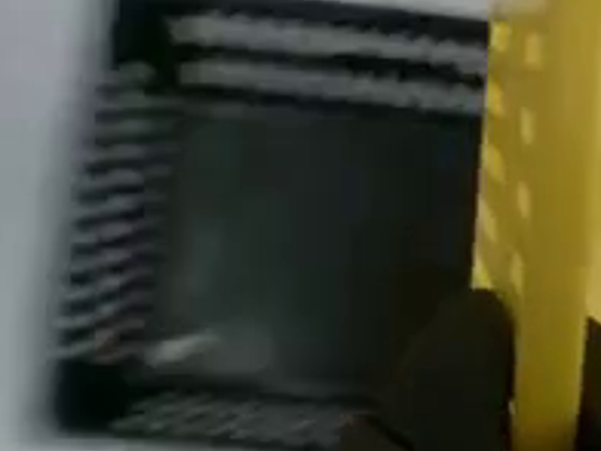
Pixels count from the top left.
closer one? the surface at (455, 412) / the surface at (151, 360) That's the surface at (455, 412).
The surface at (397, 231) — depth? Roughly is fine. 294 millimetres, roughly.
Tell me how far into the scene the surface at (26, 154) sits, measured from the camera. Roughly is fine. It's about 297 millimetres away.
distance camera the surface at (378, 121)
Roughly is fine. Around 299 millimetres.
